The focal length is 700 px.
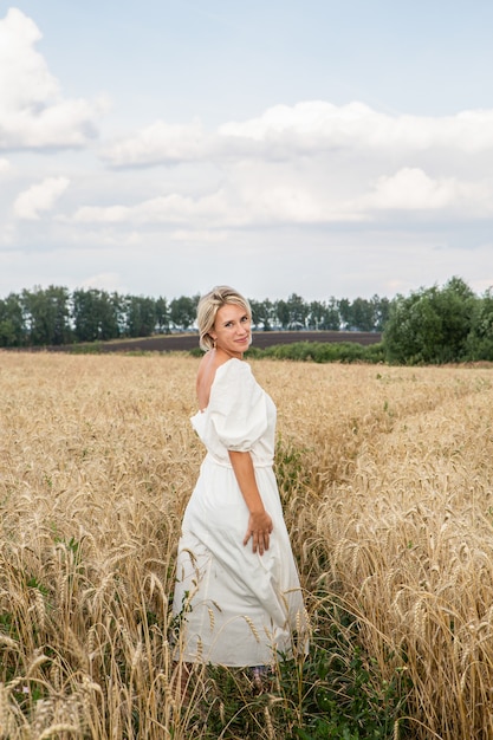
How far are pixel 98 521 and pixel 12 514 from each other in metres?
0.57

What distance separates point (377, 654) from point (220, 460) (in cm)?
130

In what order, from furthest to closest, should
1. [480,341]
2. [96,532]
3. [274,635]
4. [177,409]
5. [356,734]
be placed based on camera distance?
1. [480,341]
2. [177,409]
3. [96,532]
4. [274,635]
5. [356,734]

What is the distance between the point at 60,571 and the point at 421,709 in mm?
1971

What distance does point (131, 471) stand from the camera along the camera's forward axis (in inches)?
251

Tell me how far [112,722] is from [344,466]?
4954mm

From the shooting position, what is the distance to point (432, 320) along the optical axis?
53.4 m

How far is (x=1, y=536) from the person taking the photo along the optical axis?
4496mm

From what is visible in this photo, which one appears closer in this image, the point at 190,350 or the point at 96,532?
the point at 96,532

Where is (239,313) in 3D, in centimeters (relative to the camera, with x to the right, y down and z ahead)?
(-4, -31, 384)

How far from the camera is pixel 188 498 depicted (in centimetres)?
592

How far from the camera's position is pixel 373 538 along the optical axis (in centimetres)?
440

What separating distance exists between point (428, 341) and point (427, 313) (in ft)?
6.81

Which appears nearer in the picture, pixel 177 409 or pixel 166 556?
pixel 166 556

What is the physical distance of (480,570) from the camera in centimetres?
376

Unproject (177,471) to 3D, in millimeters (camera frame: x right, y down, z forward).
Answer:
(-622, 917, 6383)

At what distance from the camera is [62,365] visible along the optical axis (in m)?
30.7

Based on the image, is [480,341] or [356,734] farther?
[480,341]

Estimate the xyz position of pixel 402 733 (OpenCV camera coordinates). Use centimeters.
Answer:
(78, 181, 350)

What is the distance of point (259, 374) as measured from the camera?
20328 mm

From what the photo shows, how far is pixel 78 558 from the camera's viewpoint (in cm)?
388

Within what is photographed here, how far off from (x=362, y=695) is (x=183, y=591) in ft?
3.59

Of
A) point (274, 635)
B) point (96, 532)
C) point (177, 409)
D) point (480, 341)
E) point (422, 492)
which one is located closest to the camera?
point (274, 635)
